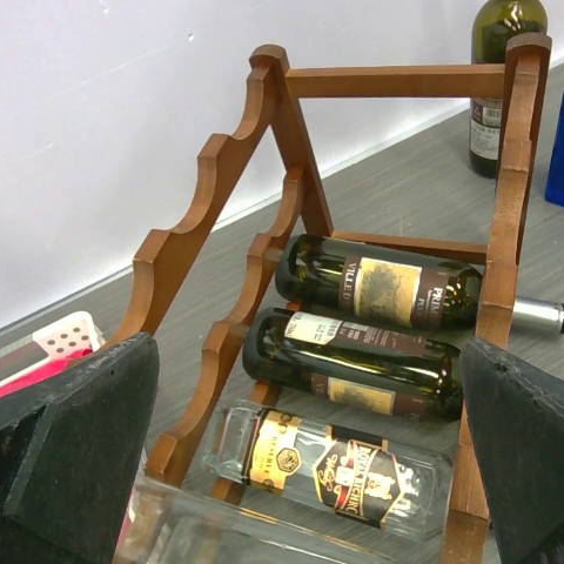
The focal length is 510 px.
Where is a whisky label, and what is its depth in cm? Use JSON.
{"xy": [276, 461], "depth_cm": 39.8}
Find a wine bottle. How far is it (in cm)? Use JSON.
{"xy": [383, 370], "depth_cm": 43.1}
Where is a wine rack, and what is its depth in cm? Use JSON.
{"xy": [511, 81], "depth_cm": 36.2}
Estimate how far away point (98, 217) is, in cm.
64.2
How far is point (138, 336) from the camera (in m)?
0.138
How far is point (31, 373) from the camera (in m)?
0.541
